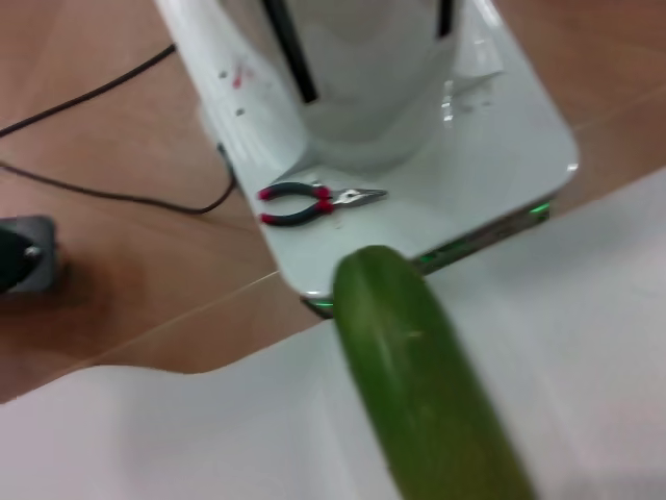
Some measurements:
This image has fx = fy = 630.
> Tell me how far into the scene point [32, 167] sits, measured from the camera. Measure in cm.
Depth: 105 cm.
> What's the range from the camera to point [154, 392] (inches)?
Roughly 10 in.
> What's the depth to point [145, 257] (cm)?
Its depth is about 100 cm.
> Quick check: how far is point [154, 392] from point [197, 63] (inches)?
They're about 25 in apart.
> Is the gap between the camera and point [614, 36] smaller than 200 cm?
yes
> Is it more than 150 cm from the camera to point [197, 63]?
no
